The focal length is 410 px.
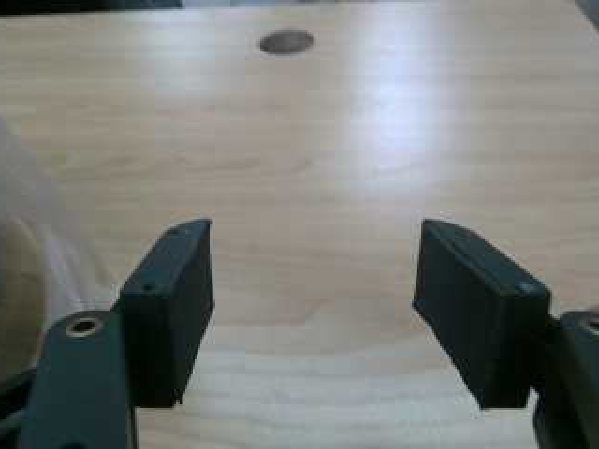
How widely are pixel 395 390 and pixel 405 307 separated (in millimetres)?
37

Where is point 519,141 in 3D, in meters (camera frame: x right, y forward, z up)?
(0.132, 0.250, 0.050)

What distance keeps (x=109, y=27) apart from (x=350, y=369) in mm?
419

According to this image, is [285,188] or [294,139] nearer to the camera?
[285,188]

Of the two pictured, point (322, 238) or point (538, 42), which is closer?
point (322, 238)

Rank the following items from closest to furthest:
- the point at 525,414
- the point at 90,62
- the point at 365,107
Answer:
the point at 525,414 → the point at 365,107 → the point at 90,62

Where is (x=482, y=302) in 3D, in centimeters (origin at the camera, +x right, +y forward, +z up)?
(3.3, 7.5, -1.4)

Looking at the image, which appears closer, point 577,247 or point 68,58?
point 577,247

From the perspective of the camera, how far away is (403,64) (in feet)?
1.044

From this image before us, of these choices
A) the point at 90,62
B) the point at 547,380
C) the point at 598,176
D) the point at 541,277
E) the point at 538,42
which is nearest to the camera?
the point at 547,380

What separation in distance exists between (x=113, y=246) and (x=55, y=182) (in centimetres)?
7.7

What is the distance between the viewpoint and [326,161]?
0.249 m

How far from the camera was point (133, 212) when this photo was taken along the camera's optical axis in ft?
0.762

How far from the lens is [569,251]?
7.75 inches

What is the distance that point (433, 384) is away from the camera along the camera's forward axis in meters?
0.161

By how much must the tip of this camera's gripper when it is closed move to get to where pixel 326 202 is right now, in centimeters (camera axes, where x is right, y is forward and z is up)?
(1.1, 11.4, 1.8)

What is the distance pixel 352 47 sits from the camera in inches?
13.49

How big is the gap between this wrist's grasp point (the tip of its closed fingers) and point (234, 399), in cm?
8.5

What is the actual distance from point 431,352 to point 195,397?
0.321ft

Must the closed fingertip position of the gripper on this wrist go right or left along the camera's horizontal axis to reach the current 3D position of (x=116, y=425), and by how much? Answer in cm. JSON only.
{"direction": "left", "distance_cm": 2.6}

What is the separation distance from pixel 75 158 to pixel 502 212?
0.266 m

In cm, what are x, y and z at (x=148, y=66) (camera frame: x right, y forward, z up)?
(-13.1, 34.7, 13.8)

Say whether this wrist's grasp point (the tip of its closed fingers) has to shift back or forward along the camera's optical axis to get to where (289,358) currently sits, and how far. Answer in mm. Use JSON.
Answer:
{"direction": "forward", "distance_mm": 58}

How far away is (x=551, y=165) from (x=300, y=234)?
5.85 inches

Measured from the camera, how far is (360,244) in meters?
0.207

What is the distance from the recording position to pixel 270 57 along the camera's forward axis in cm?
34.2

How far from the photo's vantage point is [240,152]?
0.857 ft
